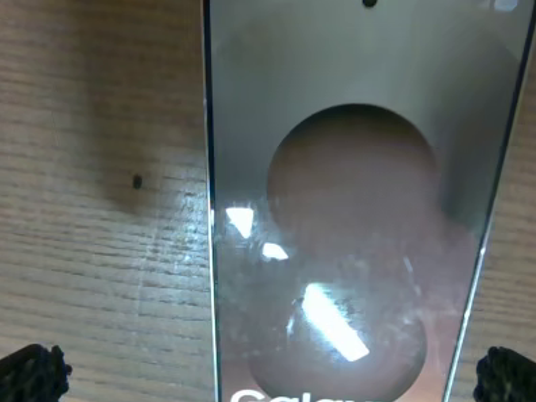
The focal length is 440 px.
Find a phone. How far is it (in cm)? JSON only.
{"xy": [366, 67], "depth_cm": 10.6}
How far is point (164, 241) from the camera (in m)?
0.13
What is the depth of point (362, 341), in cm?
13.8
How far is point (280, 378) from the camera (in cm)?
14.4
